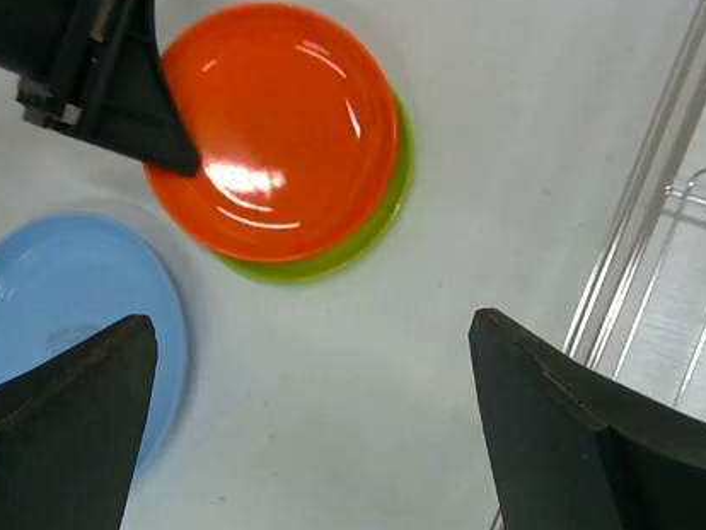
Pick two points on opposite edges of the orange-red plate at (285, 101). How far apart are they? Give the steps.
Real size ≈ 15.0 cm
Edges: (257, 262), (295, 8)
Apparent size = √((295 − 257)² + (262 − 8)²) = 257 px
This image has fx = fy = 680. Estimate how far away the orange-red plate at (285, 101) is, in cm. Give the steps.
Distance from the camera = focal length × real size ÷ apparent size = 680 × 15.0 ÷ 257 = 39.7 cm
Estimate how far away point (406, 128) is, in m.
0.409
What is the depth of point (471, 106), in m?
0.405
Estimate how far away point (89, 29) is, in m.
0.332
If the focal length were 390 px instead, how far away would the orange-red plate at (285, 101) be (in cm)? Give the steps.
Distance from the camera = focal length × real size ÷ apparent size = 390 × 15.0 ÷ 257 = 22.8 cm
